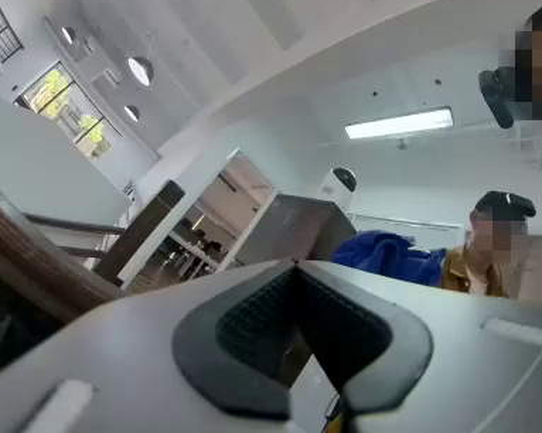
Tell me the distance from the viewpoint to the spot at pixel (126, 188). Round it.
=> Measured from the camera, the spot at pixel (126, 188) is 5.50 metres away.
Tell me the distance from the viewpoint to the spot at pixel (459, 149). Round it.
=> Measured from the camera, the spot at pixel (459, 149) is 2.11 metres away.
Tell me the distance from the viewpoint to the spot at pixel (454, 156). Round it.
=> Measured from the camera, the spot at pixel (454, 156) is 2.14 metres away.
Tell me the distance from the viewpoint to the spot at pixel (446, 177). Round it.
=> Measured from the camera, the spot at pixel (446, 177) is 2.14 metres away.
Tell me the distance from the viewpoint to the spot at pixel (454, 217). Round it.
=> Measured from the camera, the spot at pixel (454, 217) is 1.88 metres away.
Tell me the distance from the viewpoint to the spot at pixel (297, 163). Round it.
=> Measured from the camera, the spot at pixel (297, 163) is 3.67 metres away.
